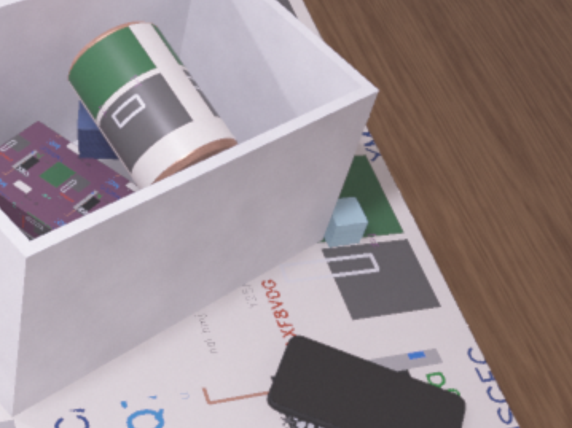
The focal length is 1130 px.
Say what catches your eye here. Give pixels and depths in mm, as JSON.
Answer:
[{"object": "can", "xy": [147, 102], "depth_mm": 768}, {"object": "cube", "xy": [346, 223], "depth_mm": 930}, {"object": "phone", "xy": [368, 403], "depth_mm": 838}]

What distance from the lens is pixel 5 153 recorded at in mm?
847

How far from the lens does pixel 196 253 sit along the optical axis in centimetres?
80.4

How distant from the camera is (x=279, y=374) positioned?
0.838 meters

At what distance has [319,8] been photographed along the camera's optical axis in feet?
7.740

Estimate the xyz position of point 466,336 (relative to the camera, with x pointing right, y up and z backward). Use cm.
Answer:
(14.8, -10.1, -91.4)

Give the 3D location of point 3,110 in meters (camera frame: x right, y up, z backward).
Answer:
(-0.210, 0.077, -0.872)

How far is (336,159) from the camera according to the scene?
0.862m

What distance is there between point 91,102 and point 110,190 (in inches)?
3.22

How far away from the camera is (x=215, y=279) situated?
855 millimetres

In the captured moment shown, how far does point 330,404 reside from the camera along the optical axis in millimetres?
829

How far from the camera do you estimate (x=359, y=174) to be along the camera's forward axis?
101.6 centimetres
